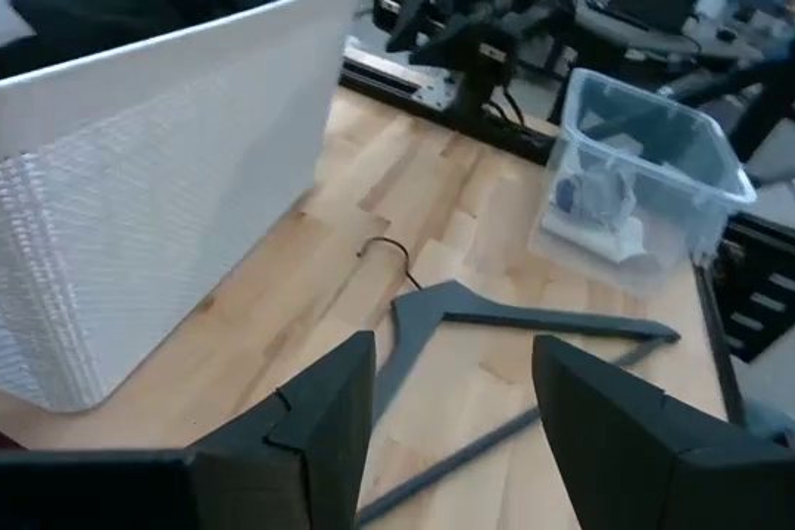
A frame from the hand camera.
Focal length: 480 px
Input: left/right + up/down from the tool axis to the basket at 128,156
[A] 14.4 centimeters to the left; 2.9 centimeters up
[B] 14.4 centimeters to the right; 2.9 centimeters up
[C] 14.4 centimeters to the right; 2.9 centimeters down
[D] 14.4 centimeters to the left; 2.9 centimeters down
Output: A
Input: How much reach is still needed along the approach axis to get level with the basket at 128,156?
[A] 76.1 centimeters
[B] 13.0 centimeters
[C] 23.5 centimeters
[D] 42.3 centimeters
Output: B
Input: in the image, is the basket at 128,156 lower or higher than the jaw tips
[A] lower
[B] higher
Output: B
